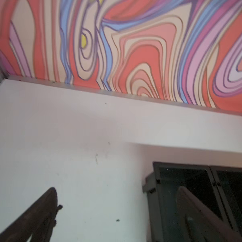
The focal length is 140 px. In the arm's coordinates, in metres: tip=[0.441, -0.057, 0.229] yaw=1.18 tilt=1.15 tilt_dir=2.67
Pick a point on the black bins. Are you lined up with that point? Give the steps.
Black bins: at (181, 167)
Where the gripper would land if lowered vertically: (93, 221)
Offset right in the image: about 0.164 m
Offset up in the image: about 0.079 m
Image right, in the arm's axes = (cos(yaw), sin(yaw)) = (cos(1.18), sin(1.18)) = (0.381, 0.925)
Image up, in the arm's axes = (-sin(yaw), cos(yaw)) = (-0.925, 0.381)
Move = offset right * image right + offset up * image up = 0.164 * (0.381, 0.925) + 0.079 * (-0.925, 0.381) = (-0.011, 0.182) m
Goal = tip + move = (0.441, -0.057) + (-0.011, 0.182) = (0.430, 0.125) m
Length of the move = sqrt((-0.011)^2 + 0.182^2) = 0.182 m
Lined up (within 0.02 m)? 0.182 >= 0.02, so no
